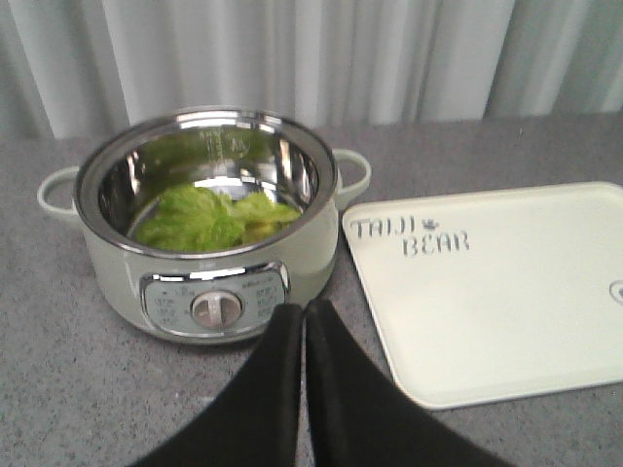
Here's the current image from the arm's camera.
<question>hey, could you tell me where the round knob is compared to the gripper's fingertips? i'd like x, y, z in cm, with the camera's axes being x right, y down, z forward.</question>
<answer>(-6.5, 4.3, 25.1)</answer>
